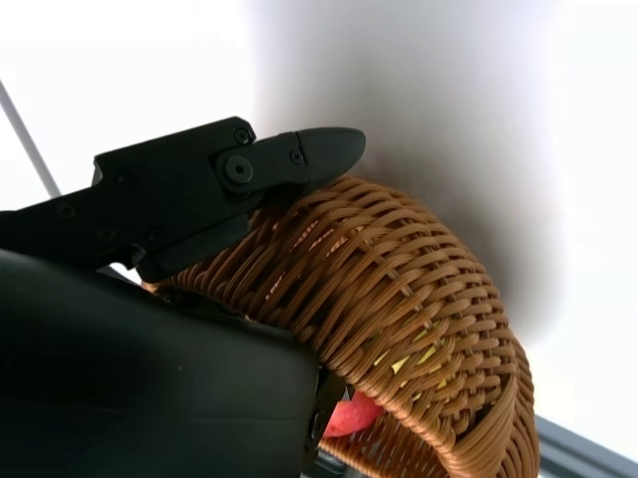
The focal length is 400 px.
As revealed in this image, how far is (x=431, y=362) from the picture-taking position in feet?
0.366

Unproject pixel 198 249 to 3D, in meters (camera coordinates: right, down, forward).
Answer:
(-0.026, 0.002, 0.083)

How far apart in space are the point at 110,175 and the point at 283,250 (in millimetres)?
51

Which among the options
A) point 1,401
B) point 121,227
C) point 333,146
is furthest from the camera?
point 333,146

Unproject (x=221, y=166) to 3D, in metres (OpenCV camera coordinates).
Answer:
(-0.022, -0.016, 0.085)

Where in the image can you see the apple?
(349, 415)

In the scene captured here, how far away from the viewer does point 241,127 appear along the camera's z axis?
0.092 metres

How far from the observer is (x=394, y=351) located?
0.109 metres

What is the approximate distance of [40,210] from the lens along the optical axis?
67 mm

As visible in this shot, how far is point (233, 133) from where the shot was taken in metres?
0.090

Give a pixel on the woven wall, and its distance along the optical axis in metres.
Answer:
[409, 298], 0.112 metres

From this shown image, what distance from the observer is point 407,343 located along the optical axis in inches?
4.34

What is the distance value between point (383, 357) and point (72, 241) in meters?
0.079

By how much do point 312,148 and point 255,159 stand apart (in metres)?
0.017

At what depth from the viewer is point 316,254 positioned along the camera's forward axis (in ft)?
0.368

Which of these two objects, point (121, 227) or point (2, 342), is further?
point (121, 227)

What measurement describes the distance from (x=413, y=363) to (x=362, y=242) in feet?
0.121

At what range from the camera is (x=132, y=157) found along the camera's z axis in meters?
0.076

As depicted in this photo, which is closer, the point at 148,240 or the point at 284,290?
the point at 148,240
